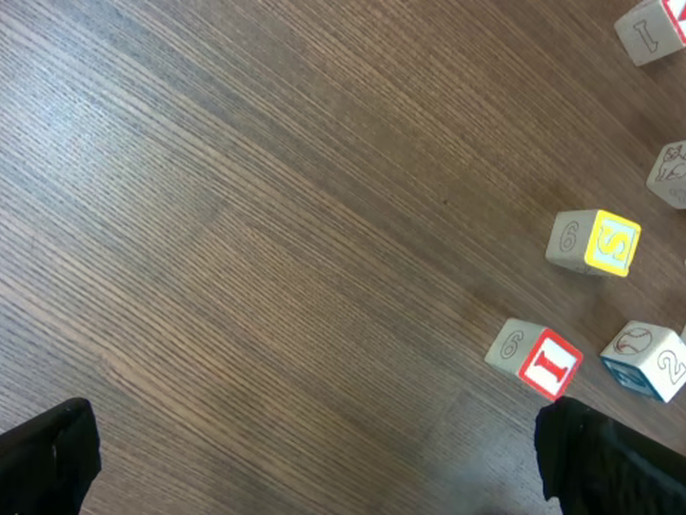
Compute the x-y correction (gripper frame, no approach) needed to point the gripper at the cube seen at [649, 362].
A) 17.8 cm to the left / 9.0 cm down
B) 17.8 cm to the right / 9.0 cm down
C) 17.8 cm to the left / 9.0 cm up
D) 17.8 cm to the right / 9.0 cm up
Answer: B) 17.8 cm to the right / 9.0 cm down
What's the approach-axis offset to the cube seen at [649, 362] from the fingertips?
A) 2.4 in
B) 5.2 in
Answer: B) 5.2 in
